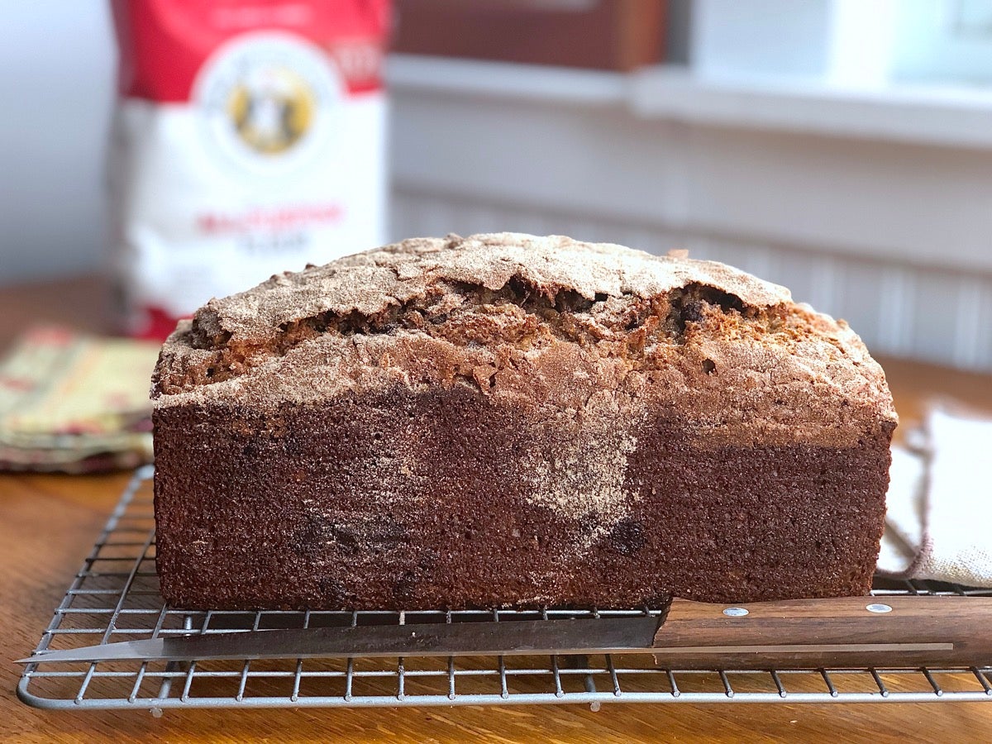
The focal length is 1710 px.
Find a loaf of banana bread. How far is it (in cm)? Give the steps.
Position in the image: (515, 436)
Opposite edges: (158, 436), (889, 430)
Apparent size = sqrt((889 - 158)^2 + (436 - 430)^2) = 731 px
Real size: about 22.5 cm
Distance from the camera = focal length * real size / apparent size = 1710 * 22.5 / 731 = 52.6 cm
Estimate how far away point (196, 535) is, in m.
0.525
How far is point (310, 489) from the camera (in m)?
0.524
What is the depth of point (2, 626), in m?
0.543
